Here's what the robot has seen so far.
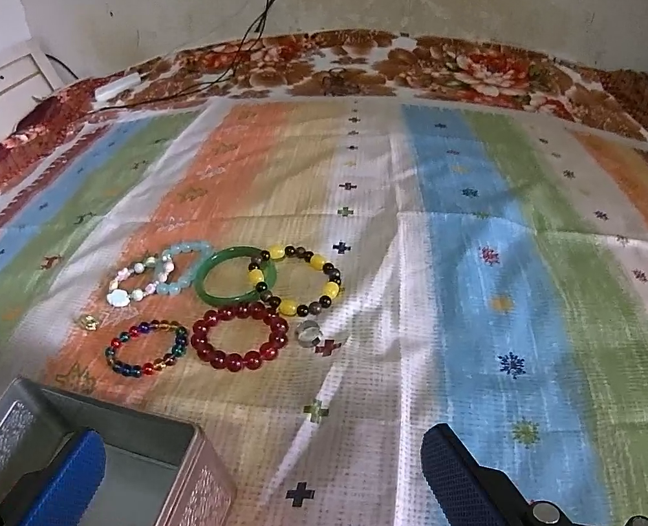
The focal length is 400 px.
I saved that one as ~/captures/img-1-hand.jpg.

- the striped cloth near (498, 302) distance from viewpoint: 12.0 inches
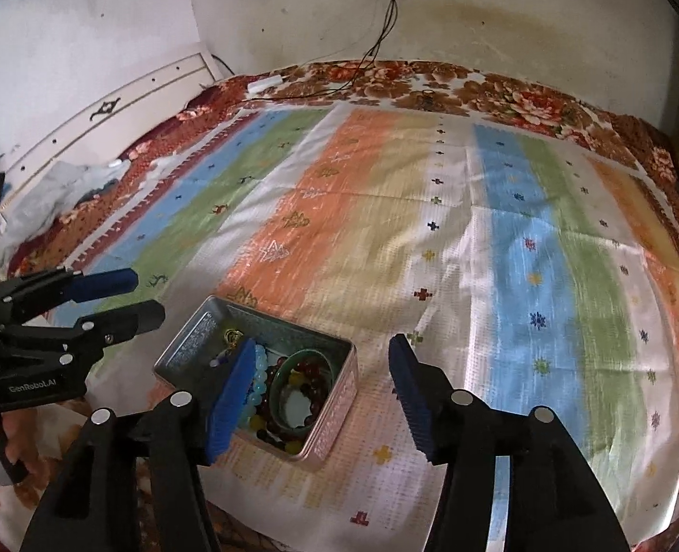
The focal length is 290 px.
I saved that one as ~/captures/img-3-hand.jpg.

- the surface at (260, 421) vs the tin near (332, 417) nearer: the tin near (332, 417)
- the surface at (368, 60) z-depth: 34.3 inches
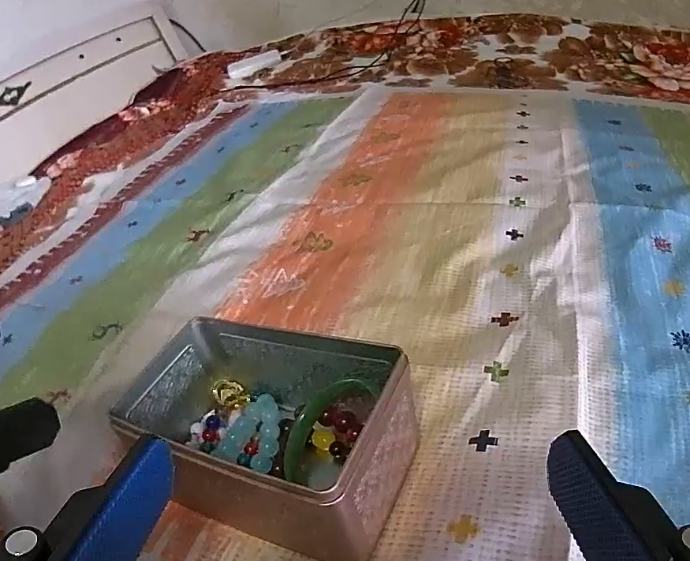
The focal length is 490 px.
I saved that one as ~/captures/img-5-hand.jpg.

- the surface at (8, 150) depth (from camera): 34.9 inches
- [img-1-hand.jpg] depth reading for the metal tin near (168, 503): 5.0 inches
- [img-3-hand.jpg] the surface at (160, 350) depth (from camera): 10.6 inches
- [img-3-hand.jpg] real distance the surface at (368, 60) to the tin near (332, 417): 44.8 inches
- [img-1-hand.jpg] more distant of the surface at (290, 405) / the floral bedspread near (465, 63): the floral bedspread near (465, 63)
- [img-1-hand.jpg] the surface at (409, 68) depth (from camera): 32.8 inches
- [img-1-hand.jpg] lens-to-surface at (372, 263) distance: 13.5 inches
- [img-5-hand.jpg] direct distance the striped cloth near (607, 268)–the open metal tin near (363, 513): 11.3 inches
